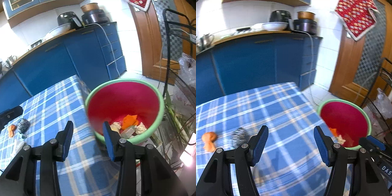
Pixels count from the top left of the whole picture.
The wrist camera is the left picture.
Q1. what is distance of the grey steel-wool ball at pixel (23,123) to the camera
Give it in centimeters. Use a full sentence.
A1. The estimated depth of the grey steel-wool ball at pixel (23,123) from the camera is 24.2 cm.

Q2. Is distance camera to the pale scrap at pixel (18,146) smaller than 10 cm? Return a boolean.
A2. False

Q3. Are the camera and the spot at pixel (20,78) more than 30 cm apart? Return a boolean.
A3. True

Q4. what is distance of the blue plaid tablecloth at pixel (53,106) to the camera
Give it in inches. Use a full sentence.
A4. The range from the camera to the blue plaid tablecloth at pixel (53,106) is 12.4 in.

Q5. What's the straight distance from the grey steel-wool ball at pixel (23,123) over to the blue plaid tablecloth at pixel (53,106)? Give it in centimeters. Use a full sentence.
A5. The 3D distance between the grey steel-wool ball at pixel (23,123) and the blue plaid tablecloth at pixel (53,106) comes to 13.8 cm.

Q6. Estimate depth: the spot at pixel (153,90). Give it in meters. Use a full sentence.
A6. The z-distance from the camera to the spot at pixel (153,90) is 0.253 m.

